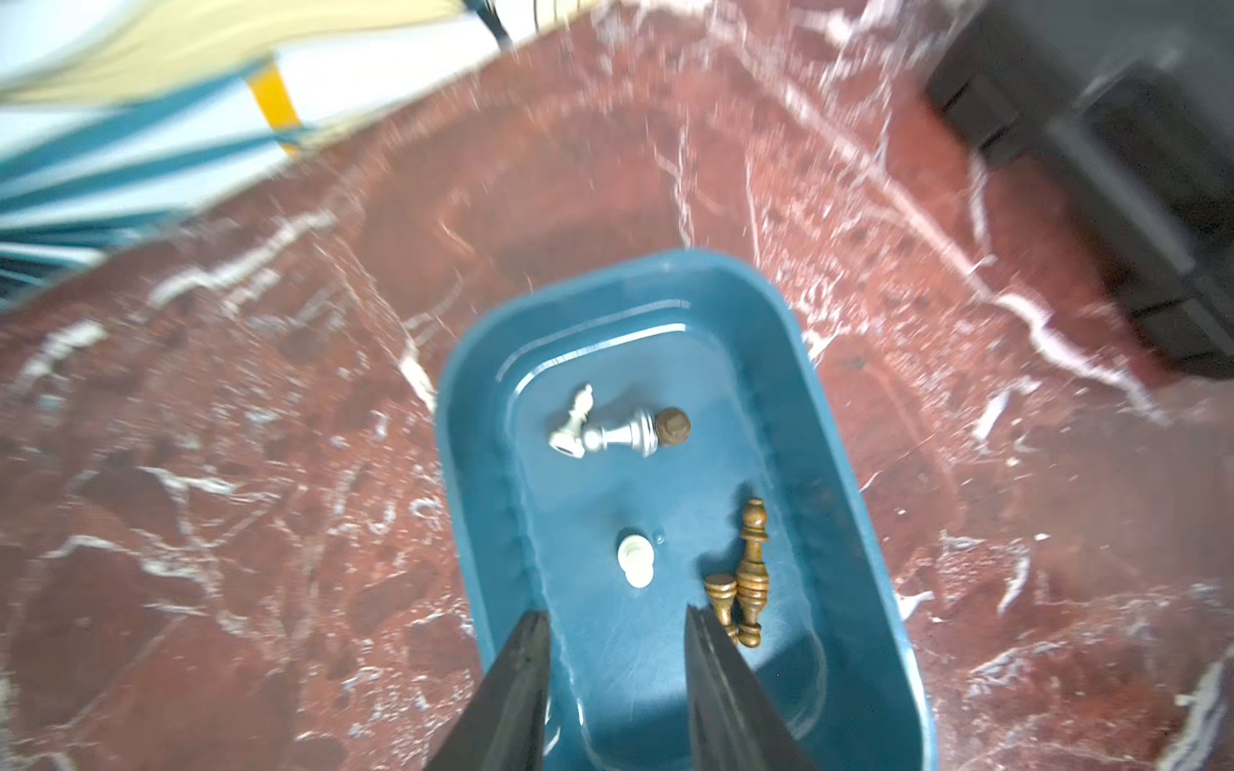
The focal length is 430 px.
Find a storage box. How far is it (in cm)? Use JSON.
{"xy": [481, 466], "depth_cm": 20.9}
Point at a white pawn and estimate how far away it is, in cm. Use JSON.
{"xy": [634, 557], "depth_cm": 22.8}
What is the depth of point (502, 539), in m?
0.212
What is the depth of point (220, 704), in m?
0.232
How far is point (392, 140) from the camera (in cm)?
27.9
